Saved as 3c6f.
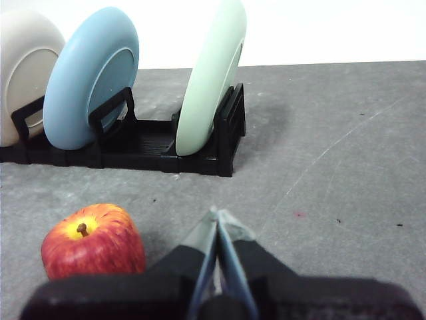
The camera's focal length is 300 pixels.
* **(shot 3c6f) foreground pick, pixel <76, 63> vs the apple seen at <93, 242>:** the apple seen at <93, 242>
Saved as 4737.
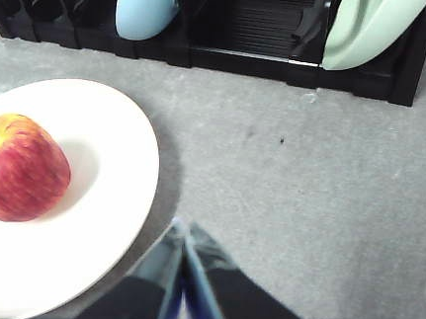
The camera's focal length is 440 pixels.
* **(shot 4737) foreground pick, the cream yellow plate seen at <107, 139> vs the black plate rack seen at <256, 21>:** the cream yellow plate
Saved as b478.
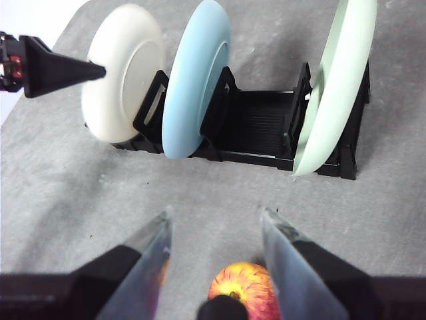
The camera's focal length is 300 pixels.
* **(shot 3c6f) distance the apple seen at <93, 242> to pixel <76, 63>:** 0.200 meters
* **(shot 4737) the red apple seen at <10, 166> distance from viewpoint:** 0.274 meters
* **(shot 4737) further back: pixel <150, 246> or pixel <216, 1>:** pixel <216, 1>
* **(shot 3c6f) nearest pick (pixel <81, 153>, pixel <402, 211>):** pixel <402, 211>
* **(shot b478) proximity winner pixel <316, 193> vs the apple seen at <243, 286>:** the apple seen at <243, 286>
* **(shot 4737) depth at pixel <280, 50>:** 0.378 meters
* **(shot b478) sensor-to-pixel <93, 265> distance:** 0.083 meters
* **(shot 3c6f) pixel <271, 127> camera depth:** 0.465 meters
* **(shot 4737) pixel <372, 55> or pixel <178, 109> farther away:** pixel <178, 109>
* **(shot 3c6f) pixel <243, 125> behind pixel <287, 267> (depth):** 0.362 meters
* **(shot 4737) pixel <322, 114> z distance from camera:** 0.342 meters
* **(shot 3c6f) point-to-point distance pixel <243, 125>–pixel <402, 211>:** 0.232 meters
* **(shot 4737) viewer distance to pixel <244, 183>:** 0.320 meters
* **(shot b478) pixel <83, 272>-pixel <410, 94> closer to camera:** pixel <83, 272>
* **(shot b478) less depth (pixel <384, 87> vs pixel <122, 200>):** pixel <384, 87>
